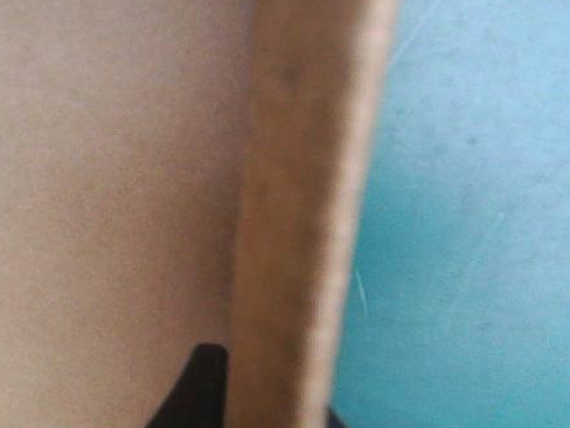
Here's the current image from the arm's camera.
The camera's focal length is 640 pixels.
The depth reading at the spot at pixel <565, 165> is 147 mm.
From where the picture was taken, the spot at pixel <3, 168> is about 148 mm away.
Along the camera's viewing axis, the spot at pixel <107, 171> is 148 mm out.
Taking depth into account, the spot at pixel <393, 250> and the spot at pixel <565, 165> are 41 mm apart.
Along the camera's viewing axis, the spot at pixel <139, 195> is 150 mm out.
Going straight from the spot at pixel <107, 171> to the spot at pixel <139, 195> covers 9 mm.
